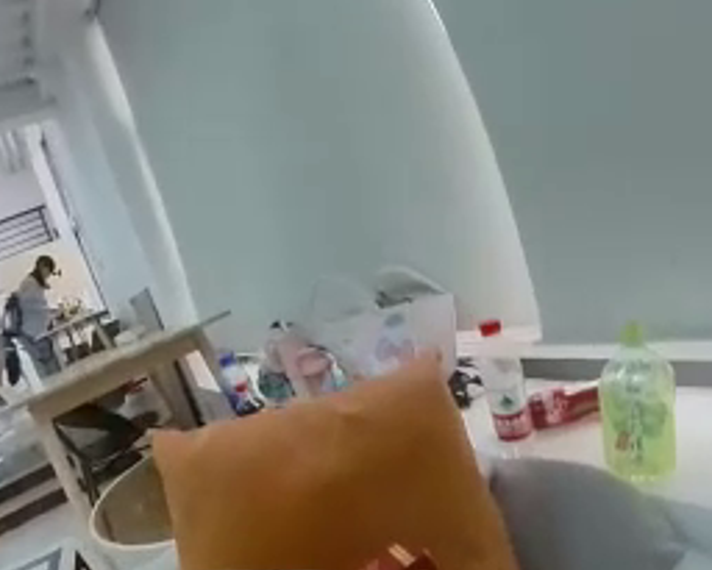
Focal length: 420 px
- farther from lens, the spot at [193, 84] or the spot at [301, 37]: the spot at [193, 84]
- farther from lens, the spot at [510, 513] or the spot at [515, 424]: the spot at [515, 424]
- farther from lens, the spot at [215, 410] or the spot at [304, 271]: the spot at [215, 410]
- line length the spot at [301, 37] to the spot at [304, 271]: 0.70 m
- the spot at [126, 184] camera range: 2.03 m
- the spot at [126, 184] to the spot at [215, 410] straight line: 1.29 m
